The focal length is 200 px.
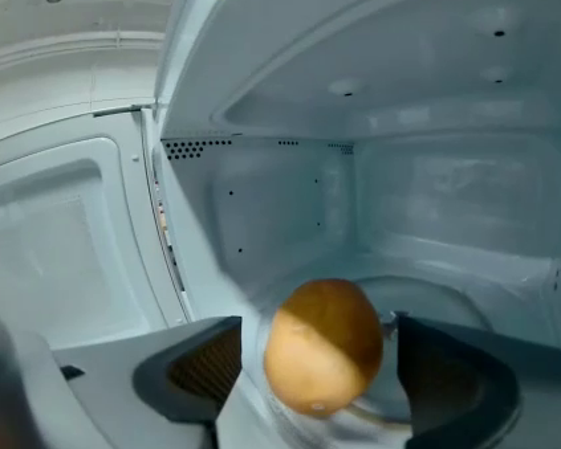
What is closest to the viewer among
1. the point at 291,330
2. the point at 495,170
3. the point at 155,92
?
the point at 291,330

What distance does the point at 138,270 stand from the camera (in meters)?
0.163

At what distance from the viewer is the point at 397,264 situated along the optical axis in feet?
0.811

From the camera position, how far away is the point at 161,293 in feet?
0.568

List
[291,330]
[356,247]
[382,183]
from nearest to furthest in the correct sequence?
[291,330] → [382,183] → [356,247]

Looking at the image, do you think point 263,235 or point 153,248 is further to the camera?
point 263,235

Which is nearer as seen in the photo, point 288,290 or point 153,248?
point 153,248

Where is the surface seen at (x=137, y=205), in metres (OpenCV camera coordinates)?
(-0.119, -0.015, 0.153)

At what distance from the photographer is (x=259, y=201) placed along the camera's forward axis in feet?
0.723

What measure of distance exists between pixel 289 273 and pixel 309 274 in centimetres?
2.7

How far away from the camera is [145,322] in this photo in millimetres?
173

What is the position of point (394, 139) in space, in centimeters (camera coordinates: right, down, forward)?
(15.5, -11.9, 23.6)

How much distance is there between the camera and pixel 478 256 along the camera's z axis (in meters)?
0.181

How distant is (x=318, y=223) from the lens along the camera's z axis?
0.287 meters

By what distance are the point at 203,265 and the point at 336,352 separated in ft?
0.473

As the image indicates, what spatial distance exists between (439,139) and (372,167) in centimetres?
10.5

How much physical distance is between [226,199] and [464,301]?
0.857 feet

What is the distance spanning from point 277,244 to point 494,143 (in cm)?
28.9

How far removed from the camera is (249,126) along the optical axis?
0.158 metres

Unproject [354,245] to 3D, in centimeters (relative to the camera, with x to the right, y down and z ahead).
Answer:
(12.3, 3.6, 31.6)

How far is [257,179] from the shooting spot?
21.3cm

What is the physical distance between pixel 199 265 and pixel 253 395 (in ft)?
0.385

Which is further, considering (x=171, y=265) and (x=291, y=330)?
(x=171, y=265)
